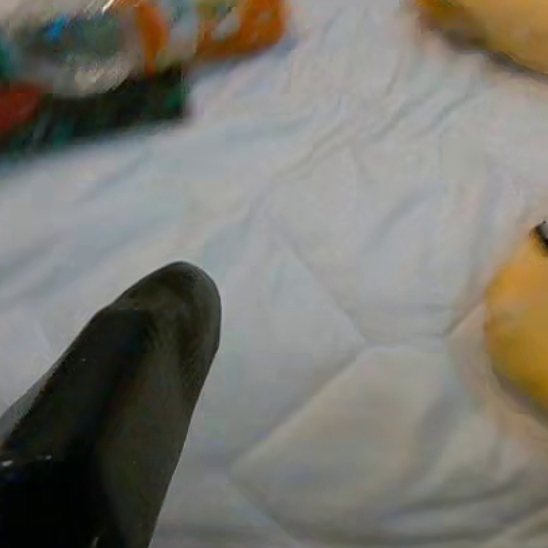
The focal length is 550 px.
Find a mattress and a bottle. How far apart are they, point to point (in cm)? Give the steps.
Mattress: pixel (351, 177), depth ~ 28.6 cm
Bottle: pixel (77, 41), depth ~ 32.3 cm
Difference across the image ~ 18.3 cm
Depth difference = 32.3 - 28.6 = 3.7 cm
Straight-line distance = sqrt(difference across the image**2 + depth difference**2) = sqrt(18.3**2 + 3.7**2) = 18.7 cm
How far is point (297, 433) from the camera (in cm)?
23.8
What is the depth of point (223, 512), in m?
0.24
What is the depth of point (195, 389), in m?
0.09
